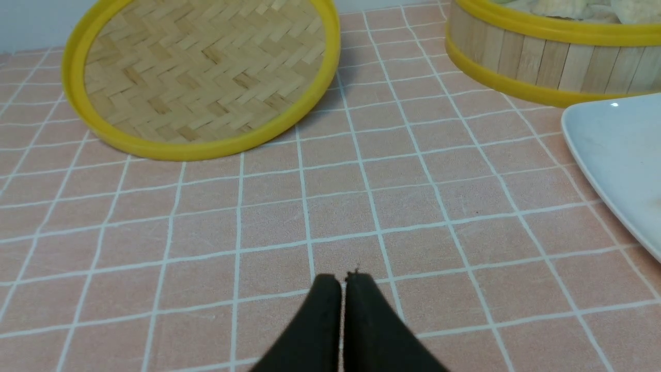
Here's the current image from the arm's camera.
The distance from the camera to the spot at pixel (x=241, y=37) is 45.4 centimeters.
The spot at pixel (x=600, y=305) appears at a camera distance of 26.2 centimeters.
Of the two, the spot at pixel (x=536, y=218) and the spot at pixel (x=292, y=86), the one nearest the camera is the spot at pixel (x=536, y=218).
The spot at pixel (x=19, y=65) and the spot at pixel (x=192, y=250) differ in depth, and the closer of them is the spot at pixel (x=192, y=250).
